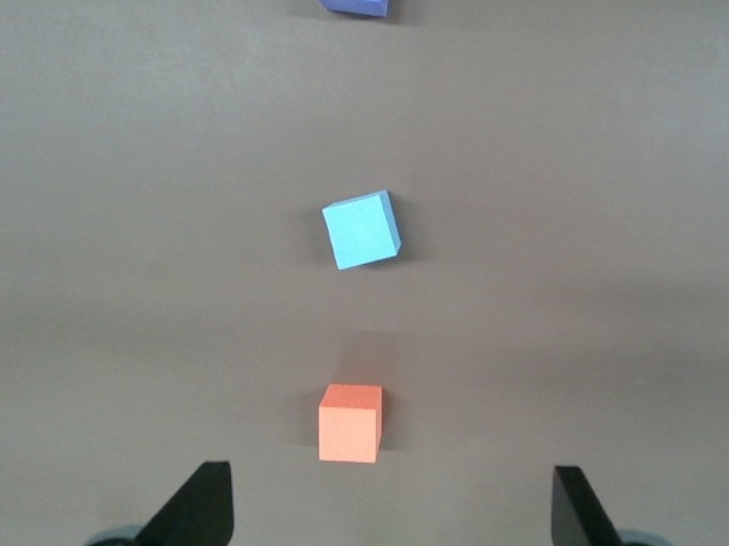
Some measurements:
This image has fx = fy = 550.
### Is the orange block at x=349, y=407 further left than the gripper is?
yep

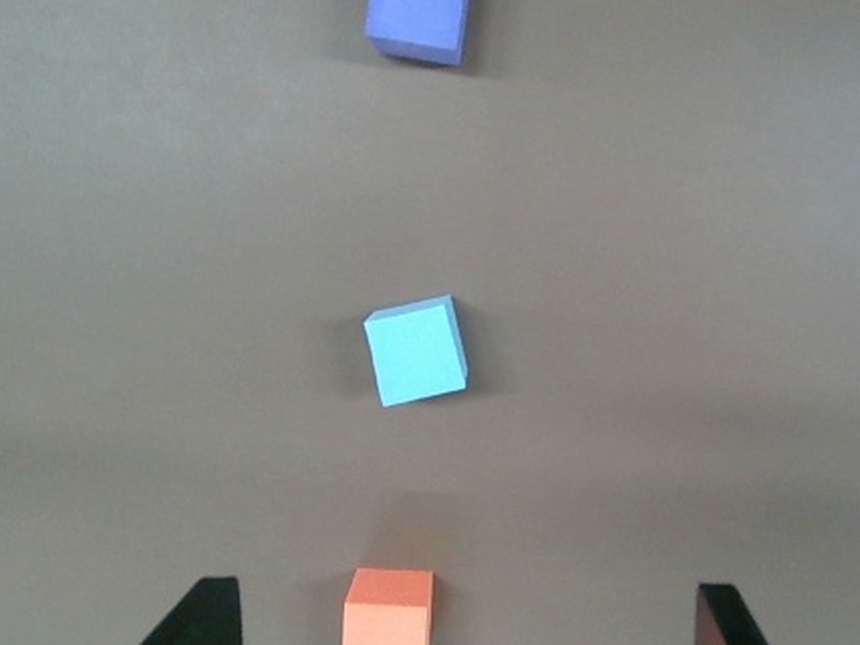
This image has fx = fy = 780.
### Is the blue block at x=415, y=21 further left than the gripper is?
yep

